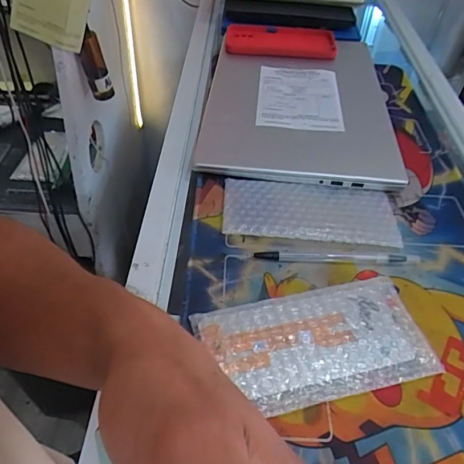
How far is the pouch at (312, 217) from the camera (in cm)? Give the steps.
Edges: (223, 206), (396, 221)
True size parallel to the image plane: about 17.1 cm
Apparent size = sqrt((396 - 223)^2 + (221 - 206)^2) = 174 px
Focal length: about 430 px
Depth = focal length * true size / apparent size = 430 * 17.1 / 174 = 42.3 cm
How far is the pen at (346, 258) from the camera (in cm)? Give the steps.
Edges: (253, 256), (419, 259)
True size parallel to the image plane: about 15.0 cm
Apparent size = sqrt((419 - 253)^2 + (259 - 256)^2) = 166 px
Depth = focal length * true size / apparent size = 430 * 15.0 / 166 = 38.9 cm
